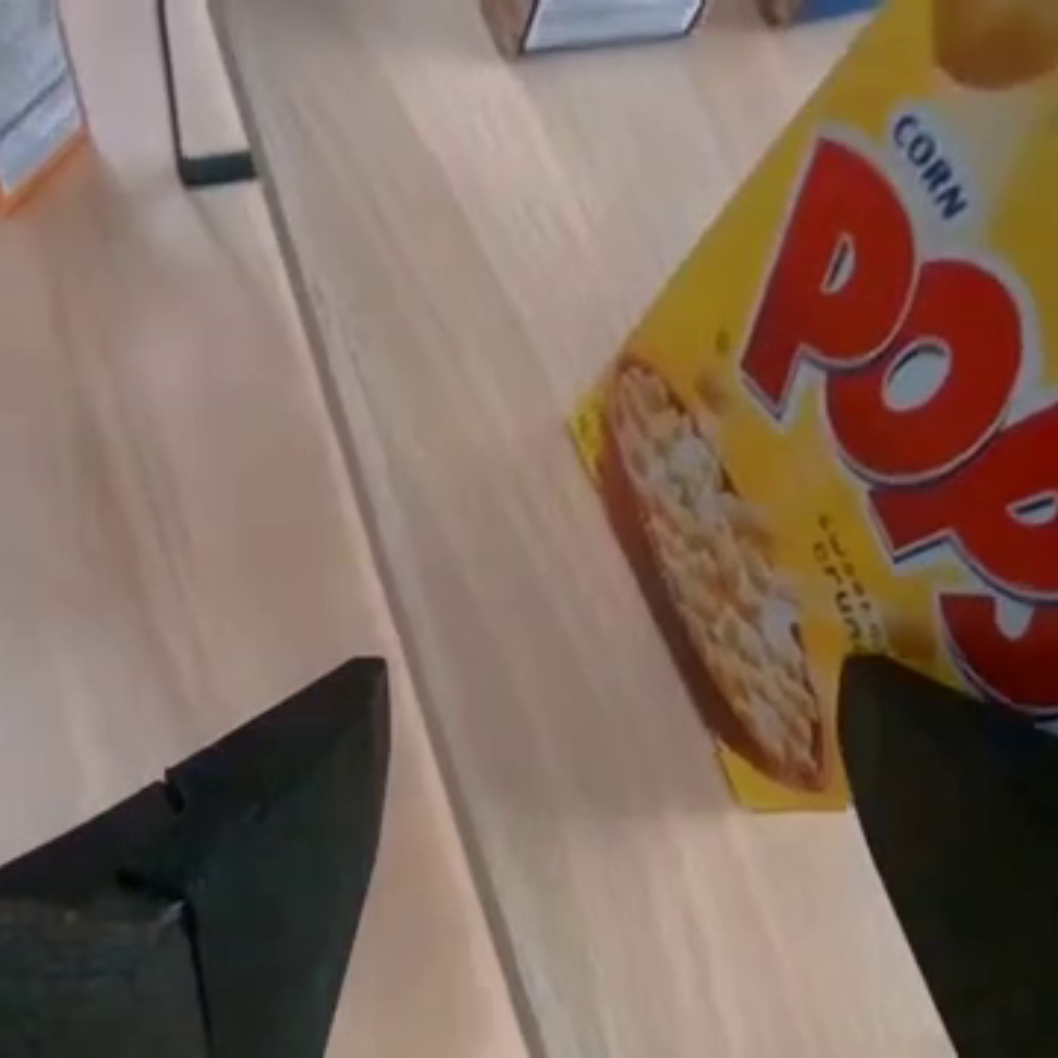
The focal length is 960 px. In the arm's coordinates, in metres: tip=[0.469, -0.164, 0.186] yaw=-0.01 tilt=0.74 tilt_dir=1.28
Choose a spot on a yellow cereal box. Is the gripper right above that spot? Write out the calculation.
Yellow cereal box: at (1018, 424)
Where the gripper would land: (536, 738)
Gap right in the image ≈ 0.022 m
Gap up in the image ≈ 0.017 m
Image right, in the arm's axes = (cos(yaw), sin(yaw)) = (cos(-0.01), sin(-0.01)) = (1.000, -0.010)
Image up, in the arm's axes = (-sin(yaw), cos(yaw)) = (0.010, 1.000)
Move = gap right × image right + gap up × image up = 0.022 × (1.000, -0.010) + 0.017 × (0.010, 1.000) = (0.022, 0.017) m
New position = tip + move = (0.469, -0.164) + (0.022, 0.017) = (0.491, -0.147) m
Distance to move = √(0.022² + 0.017²) = 0.028 m
Lined up (within 0.02 m)? 0.028 ≥ 0.02, so no
